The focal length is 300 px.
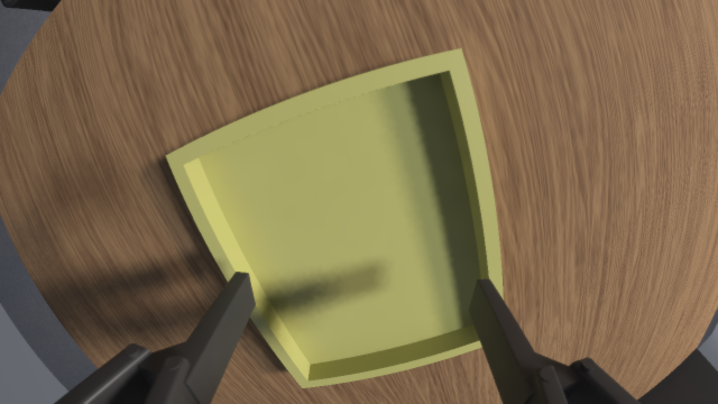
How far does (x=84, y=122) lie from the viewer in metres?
0.111

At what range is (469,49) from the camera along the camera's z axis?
106mm

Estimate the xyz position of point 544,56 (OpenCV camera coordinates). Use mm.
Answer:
(85, -67, 105)

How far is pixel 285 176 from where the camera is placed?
4.78 inches

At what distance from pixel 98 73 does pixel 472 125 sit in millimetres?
185

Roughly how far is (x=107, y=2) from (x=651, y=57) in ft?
1.015

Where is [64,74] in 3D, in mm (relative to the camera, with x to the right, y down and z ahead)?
(-173, -75, 99)

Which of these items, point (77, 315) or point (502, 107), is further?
point (77, 315)

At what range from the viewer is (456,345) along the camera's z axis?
14.4 cm

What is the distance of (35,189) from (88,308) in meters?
0.104

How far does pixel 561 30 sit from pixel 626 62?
5.2cm

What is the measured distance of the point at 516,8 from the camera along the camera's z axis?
3.86 inches

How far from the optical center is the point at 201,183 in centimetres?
11.5

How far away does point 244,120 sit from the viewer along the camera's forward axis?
10.0 centimetres

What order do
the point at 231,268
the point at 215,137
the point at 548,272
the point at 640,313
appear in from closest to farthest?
the point at 215,137 < the point at 231,268 < the point at 548,272 < the point at 640,313

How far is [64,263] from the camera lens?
14.4cm

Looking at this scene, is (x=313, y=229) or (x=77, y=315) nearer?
(x=313, y=229)
